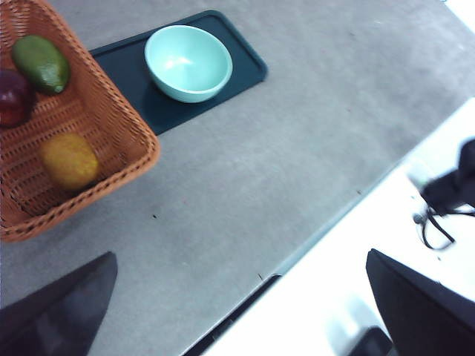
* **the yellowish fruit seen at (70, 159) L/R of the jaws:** left
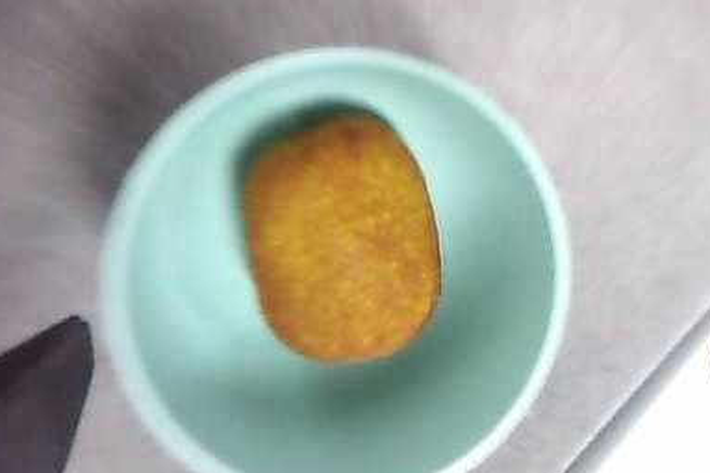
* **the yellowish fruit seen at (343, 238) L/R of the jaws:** left
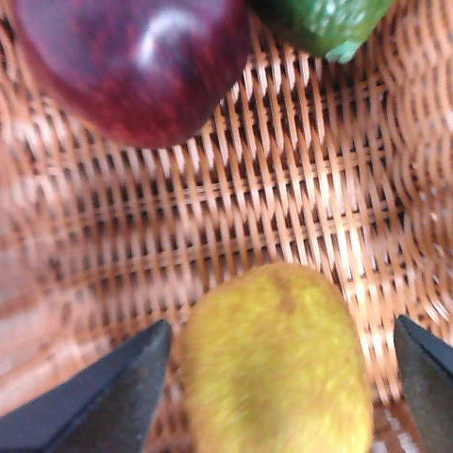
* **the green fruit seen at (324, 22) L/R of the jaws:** right
